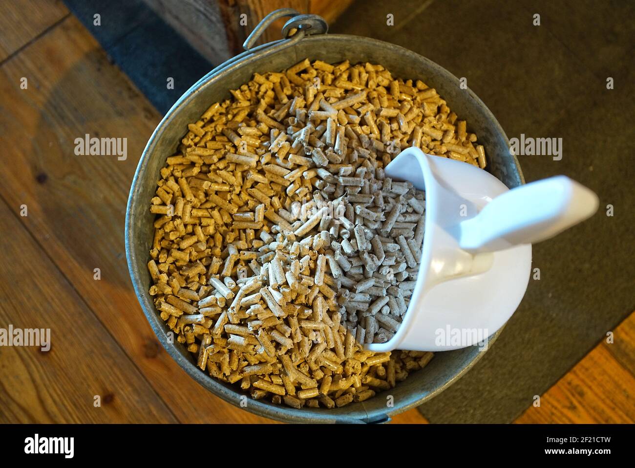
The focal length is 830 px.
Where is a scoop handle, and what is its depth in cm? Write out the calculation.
Location: (527, 215)
Edge pixels: (459, 239), (592, 192)
Span in the image = √((592 − 459)² + (239 − 192)²) = 141 px
Actual span ≈ 8.1 cm
Depth = focal length × actual span ÷ span in the image = 830 × 8.1 ÷ 141 = 47.7 cm
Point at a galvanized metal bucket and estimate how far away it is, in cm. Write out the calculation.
Location: (220, 91)
Edge pixels: (303, 15), (312, 419)
Span in the image = √((312 − 303)² + (419 − 15)²) = 404 px
Actual span ≈ 29.8 cm
Depth = focal length × actual span ÷ span in the image = 830 × 29.8 ÷ 404 = 61.2 cm
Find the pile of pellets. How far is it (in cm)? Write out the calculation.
Location: (300, 230)
Edge pixels: (247, 390), (356, 65)
Span in the image = √((356 − 247)² + (390 − 65)²) = 343 px
Actual span ≈ 25.5 cm
Depth = focal length × actual span ÷ span in the image = 830 × 25.5 ÷ 343 = 61.7 cm
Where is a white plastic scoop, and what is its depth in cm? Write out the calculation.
Location: (476, 247)
Edge pixels: (413, 349), (558, 176)
Span in the image = √((558 − 413)² + (349 − 176)²) = 226 px
Actual span ≈ 14.7 cm
Depth = focal length × actual span ÷ span in the image = 830 × 14.7 ÷ 226 = 54.0 cm
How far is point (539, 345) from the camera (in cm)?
74.5
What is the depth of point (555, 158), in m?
0.769
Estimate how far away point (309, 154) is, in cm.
62.6
